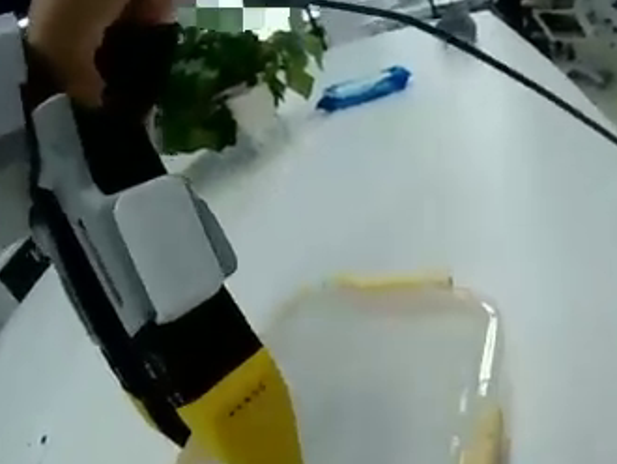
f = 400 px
Question: I need to know: is the spot at pixel [159, 139] nearer the camera than the white table near [582, 285] is? (Y/N)
Answer: N.

Question: I need to know: is the spot at pixel [86, 231] nearer the camera than the plant near [236, 75] is? (Y/N)
Answer: Y.

Question: I need to know: is the spot at pixel [513, 313] nearer the camera than the spot at pixel [352, 109] is? (Y/N)
Answer: Y.

Question: I need to know: is the spot at pixel [191, 55] nearer the camera than the spot at pixel [599, 186] is? (Y/N)
Answer: N.

Question: Length of the straight line joining the spot at pixel [513, 313] and the white table near [582, 285] in cm? Answer in a sentence.
Answer: The estimated distance from the white table near [582, 285] to the spot at pixel [513, 313] is 5.1 centimetres.

Question: From this vantage point, how far off is the spot at pixel [552, 186] in cm? Tell me briefly.
Answer: The depth of the spot at pixel [552, 186] is 29.5 centimetres.

